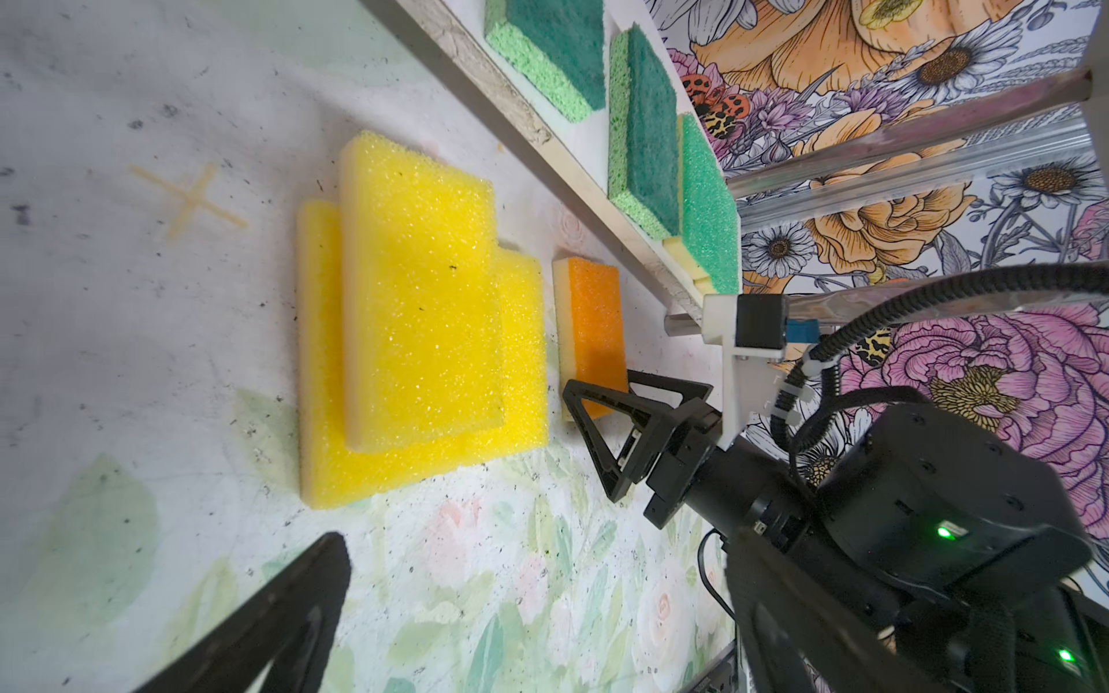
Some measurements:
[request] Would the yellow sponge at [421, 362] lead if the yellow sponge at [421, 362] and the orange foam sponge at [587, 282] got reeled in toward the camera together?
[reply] yes
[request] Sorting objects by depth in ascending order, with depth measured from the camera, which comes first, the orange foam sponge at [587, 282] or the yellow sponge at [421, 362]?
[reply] the yellow sponge
